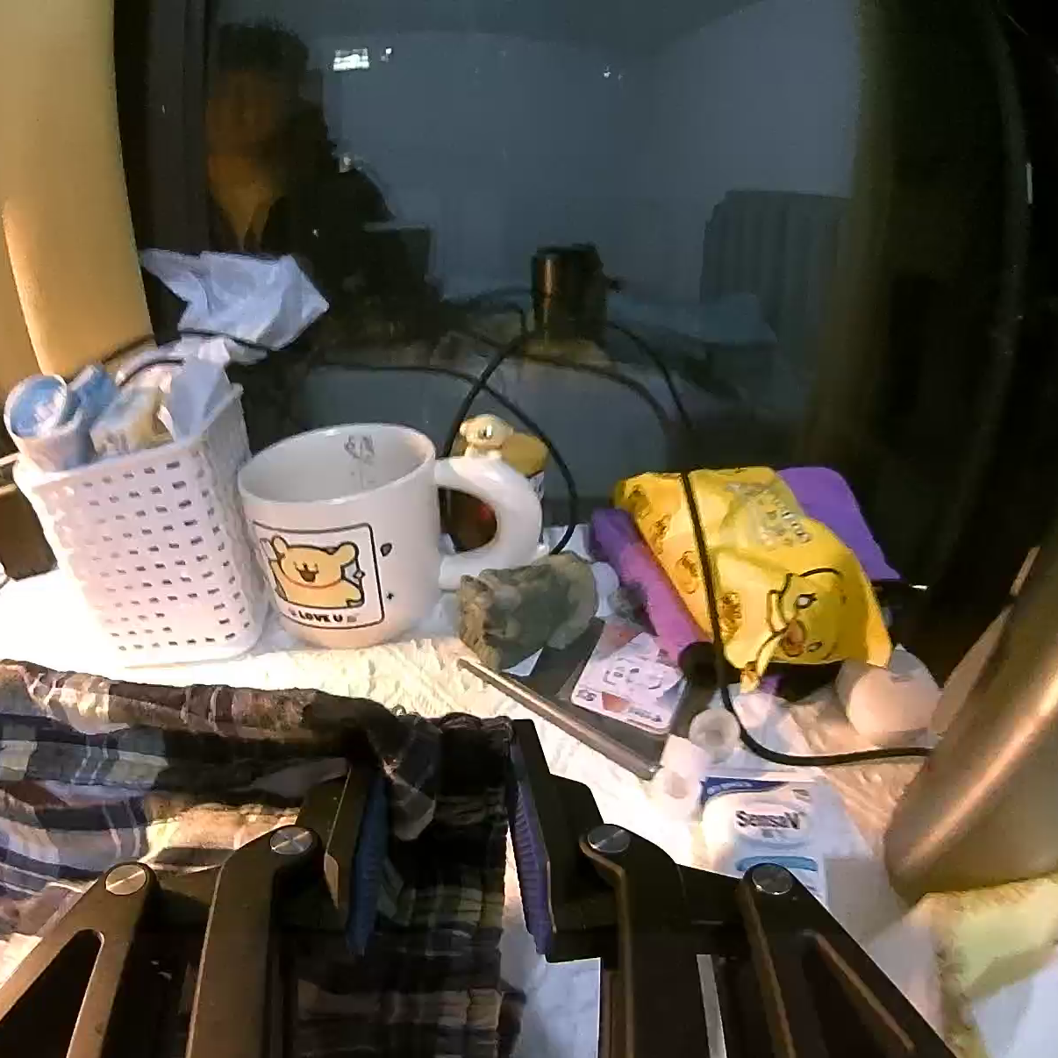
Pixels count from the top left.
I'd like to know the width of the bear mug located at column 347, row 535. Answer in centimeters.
13 cm
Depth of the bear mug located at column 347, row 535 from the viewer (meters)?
0.22 m
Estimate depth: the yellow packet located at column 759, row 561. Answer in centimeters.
19 cm
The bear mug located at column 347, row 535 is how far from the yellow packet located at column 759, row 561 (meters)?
0.17 m
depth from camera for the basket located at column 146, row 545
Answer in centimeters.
21 cm
